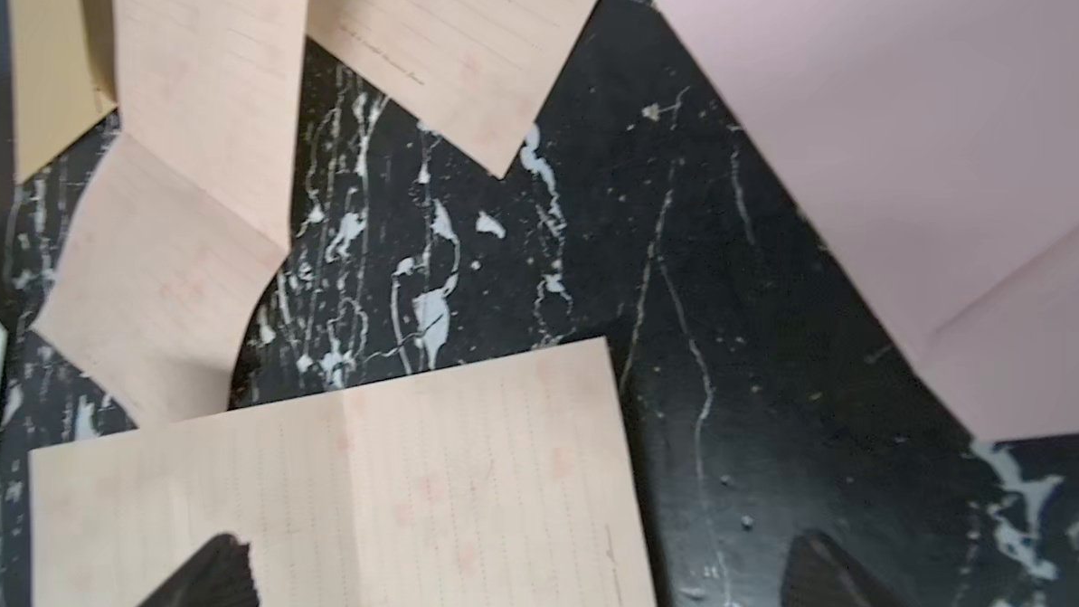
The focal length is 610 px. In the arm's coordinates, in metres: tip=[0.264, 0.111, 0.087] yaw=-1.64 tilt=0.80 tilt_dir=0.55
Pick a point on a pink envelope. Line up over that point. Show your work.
Pink envelope: pixel (1048, 37)
Going straight down, the gripper lands at: (671, 467)
Gap right in the image: about 0.086 m
Gap up in the image: about 0.091 m
Image right, in the arm's axes = (cos(yaw), sin(yaw)) = (cos(-1.64), sin(-1.64)) = (-0.069, -0.998)
Image up, in the arm's axes = (-sin(yaw), cos(yaw)) = (0.998, -0.069)
Move = gap right * image right + gap up * image up = 0.086 * (-0.069, -0.998) + 0.091 * (0.998, -0.069) = (0.085, -0.092) m
Goal = tip + move = (0.264, 0.111) + (0.085, -0.092) = (0.349, 0.019) m
Distance to move = sqrt(0.085^2 + (-0.092)^2) = 0.125 m
Already lined up (within 0.02 m)? 0.125 >= 0.02, so no
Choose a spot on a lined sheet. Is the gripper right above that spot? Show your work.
Lined sheet: pixel (180, 233)
Going straight down, the gripper lands at: (671, 467)
Gap right in the image: about -0.213 m
Gap up in the image: about 0.068 m
Image right, in the arm's axes = (cos(yaw), sin(yaw)) = (cos(-1.64), sin(-1.64)) = (-0.069, -0.998)
Image up, in the arm's axes = (-sin(yaw), cos(yaw)) = (0.998, -0.069)
Move = gap right * image right + gap up * image up = -0.213 * (-0.069, -0.998) + 0.068 * (0.998, -0.069) = (0.083, 0.208) m
Goal = tip + move = (0.264, 0.111) + (0.083, 0.208) = (0.347, 0.319) m
Distance to move = sqrt(0.083^2 + 0.208^2) = 0.224 m
Lined up (within 0.02 m)? 0.224 >= 0.02, so no
